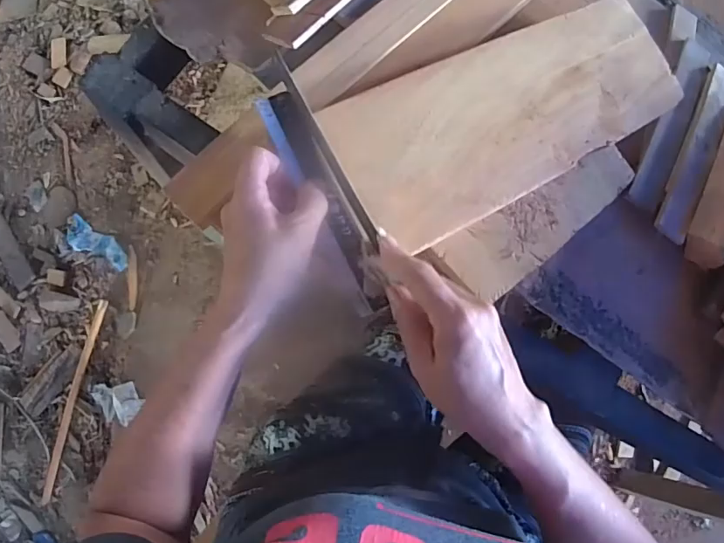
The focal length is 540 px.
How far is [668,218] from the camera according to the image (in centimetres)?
44.0

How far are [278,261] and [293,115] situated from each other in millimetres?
130

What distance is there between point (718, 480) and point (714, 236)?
266mm

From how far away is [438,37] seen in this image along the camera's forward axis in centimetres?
44.7

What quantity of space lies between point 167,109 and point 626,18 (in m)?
0.482

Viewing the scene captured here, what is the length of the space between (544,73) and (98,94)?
437mm

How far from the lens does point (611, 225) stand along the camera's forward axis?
462mm

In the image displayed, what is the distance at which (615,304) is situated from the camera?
0.453 meters

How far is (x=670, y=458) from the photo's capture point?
444 mm

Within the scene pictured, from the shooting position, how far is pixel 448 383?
0.336 m

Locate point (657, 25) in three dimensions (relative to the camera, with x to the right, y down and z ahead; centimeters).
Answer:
(35.5, -27.9, 51.9)

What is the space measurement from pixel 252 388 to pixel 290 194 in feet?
2.479

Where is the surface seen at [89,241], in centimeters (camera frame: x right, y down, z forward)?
(-62.0, -5.0, 111.6)

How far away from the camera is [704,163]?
0.450 m

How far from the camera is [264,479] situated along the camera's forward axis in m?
0.518

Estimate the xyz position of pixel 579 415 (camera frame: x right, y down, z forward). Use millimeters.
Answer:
(198, 139, 458)

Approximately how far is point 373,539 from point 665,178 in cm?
41.7

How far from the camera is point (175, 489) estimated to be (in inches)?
13.94
